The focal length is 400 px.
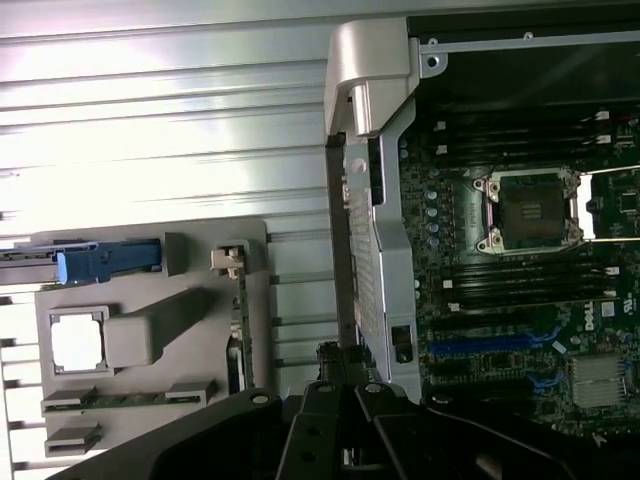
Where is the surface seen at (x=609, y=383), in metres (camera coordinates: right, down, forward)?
(0.264, 0.126, 0.354)

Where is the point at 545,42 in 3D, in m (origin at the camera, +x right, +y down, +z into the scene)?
(0.117, -0.105, 0.202)

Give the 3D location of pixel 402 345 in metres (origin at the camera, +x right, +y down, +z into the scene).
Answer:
(0.043, 0.052, 0.204)

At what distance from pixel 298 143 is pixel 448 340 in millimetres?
225

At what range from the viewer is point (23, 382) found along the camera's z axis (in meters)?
0.372

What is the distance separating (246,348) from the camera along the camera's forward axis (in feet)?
0.977

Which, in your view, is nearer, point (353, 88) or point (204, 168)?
point (353, 88)

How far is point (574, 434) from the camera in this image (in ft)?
1.181

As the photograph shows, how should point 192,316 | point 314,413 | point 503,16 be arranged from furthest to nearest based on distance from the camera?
1. point 192,316
2. point 503,16
3. point 314,413

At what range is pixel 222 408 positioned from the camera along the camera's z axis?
0.097 metres

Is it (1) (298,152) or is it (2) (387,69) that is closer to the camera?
(2) (387,69)

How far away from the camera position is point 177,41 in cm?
36.0

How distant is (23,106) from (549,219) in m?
0.495

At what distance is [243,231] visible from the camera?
364 mm

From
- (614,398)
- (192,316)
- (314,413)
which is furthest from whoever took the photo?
(614,398)

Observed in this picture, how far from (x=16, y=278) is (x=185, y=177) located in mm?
177

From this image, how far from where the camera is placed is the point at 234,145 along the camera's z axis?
36.4cm

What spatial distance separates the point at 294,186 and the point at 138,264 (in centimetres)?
15.0

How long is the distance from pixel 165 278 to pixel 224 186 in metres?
0.101

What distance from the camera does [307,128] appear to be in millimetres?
363

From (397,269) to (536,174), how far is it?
22.7 cm

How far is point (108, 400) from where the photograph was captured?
35.2 centimetres

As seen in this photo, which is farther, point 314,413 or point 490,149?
point 490,149
